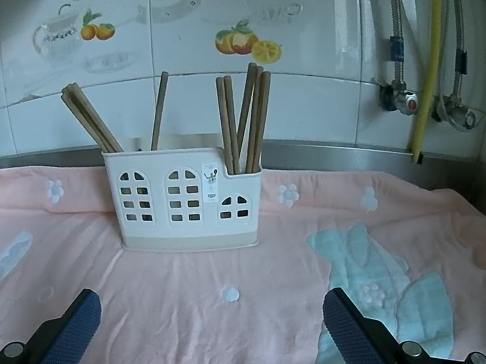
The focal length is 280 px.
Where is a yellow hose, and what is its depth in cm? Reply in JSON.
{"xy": [427, 93], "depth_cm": 33.2}
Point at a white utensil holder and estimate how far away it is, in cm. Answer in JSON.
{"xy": [176, 200], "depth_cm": 34.4}
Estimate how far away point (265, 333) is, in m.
0.26
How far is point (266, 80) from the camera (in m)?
0.23
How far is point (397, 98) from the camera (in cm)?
32.8
